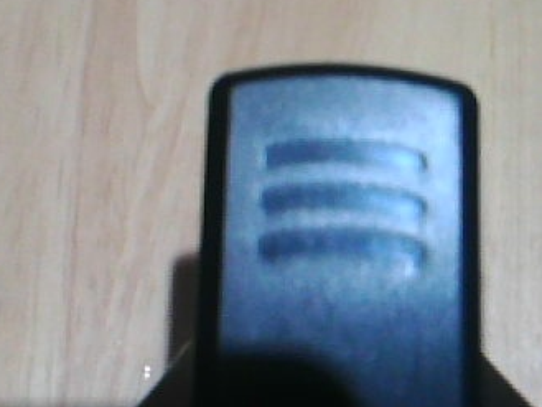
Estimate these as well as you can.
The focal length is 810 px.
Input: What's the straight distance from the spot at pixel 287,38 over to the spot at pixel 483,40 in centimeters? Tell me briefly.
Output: Straight line: 5 centimeters.
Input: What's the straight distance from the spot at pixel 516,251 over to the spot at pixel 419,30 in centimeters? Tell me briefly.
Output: Straight line: 6 centimeters.
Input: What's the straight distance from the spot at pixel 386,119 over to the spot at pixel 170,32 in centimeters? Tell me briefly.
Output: Straight line: 12 centimeters.
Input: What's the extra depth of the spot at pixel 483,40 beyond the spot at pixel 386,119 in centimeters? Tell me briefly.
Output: About 11 centimeters further away.
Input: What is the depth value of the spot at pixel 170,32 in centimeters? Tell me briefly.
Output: Approximately 19 centimeters.
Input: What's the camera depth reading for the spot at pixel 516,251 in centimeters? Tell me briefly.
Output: Roughly 17 centimeters.
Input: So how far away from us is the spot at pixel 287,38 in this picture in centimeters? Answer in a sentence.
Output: It's 19 centimeters away.
